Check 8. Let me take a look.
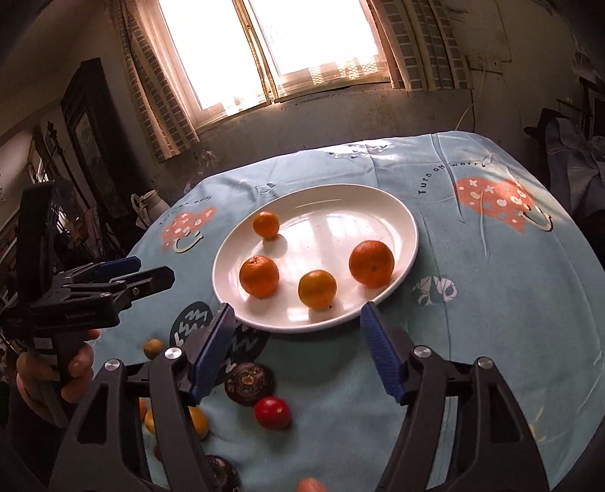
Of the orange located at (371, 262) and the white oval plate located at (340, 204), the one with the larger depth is the white oval plate.
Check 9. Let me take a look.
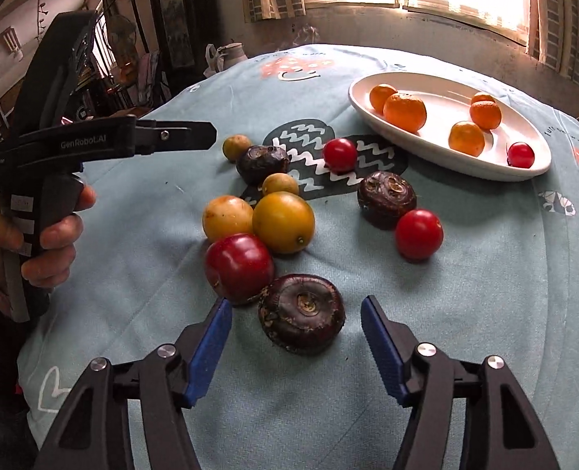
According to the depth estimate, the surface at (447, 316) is 4.3 inches from the camera.
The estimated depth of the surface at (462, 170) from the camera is 6.5 inches.
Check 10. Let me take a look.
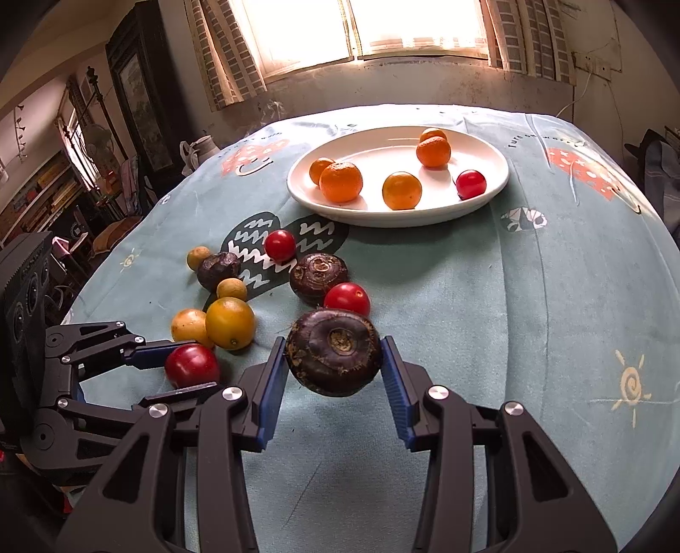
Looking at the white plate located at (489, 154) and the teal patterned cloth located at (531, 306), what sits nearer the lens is the teal patterned cloth.
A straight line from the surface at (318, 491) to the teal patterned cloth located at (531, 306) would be 6.7 inches long.
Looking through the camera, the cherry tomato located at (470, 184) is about 8.3 inches away.
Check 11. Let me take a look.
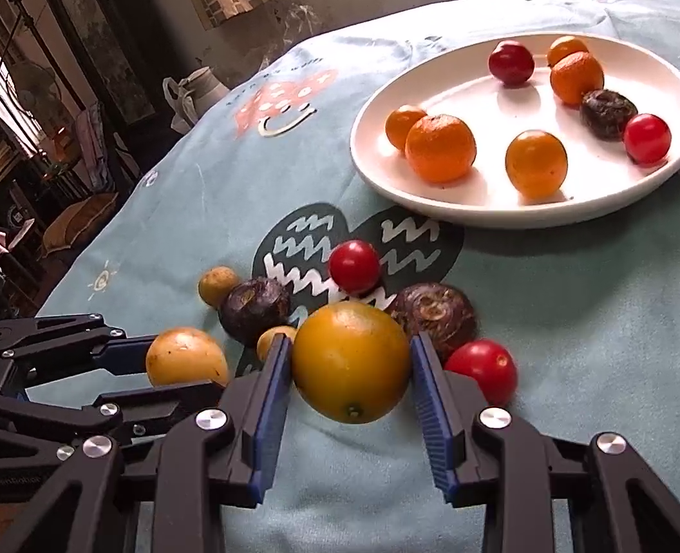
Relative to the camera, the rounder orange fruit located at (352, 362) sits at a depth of 4.3 inches.
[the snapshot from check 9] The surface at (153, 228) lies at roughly 7.8 inches from the camera.
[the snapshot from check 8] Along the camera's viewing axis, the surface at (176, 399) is 2.0 inches out.
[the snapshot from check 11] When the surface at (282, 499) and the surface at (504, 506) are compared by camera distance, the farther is the surface at (282, 499).
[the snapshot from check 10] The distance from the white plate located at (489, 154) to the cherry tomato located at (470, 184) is 3.8 inches.
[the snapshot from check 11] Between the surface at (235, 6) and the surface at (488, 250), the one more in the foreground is the surface at (488, 250).
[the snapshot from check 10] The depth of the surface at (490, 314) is 5.6 inches.
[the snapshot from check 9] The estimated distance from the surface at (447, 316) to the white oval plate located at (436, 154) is 4.9 inches.
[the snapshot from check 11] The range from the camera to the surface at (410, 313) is 6.8 inches.
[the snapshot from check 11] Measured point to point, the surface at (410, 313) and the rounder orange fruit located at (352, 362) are 2.7 inches apart.
